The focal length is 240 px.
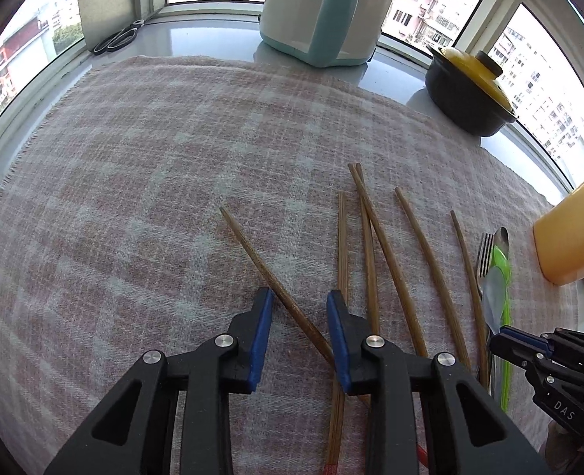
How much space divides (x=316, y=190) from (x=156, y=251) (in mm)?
110

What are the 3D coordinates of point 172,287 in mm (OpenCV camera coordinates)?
(-66, 27, 119)

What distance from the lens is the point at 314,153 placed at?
174mm

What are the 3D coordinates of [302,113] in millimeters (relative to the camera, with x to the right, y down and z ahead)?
(9, -109, 192)

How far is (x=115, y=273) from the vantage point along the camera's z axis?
4.48 inches

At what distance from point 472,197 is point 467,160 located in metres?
0.063

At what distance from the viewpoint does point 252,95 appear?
19.2 centimetres

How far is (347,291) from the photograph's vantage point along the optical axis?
0.135 m

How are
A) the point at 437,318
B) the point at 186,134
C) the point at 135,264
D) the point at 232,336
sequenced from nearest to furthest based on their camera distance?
the point at 232,336, the point at 135,264, the point at 437,318, the point at 186,134

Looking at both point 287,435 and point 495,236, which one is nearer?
point 287,435

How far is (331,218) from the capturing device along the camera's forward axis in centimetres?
15.4

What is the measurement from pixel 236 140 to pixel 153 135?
0.071m

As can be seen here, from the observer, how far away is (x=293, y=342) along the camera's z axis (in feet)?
0.391

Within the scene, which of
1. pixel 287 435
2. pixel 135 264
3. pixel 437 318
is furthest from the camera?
pixel 437 318

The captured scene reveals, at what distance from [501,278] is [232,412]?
243 mm

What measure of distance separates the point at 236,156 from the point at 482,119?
1.093 feet

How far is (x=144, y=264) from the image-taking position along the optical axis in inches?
4.72

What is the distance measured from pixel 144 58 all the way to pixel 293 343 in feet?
1.187

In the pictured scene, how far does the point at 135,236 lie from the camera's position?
12.5 centimetres

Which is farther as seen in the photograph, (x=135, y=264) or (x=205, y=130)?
(x=205, y=130)

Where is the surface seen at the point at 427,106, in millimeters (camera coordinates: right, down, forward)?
(191, -186, 262)

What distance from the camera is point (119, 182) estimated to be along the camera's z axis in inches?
5.37

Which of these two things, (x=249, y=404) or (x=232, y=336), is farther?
(x=249, y=404)
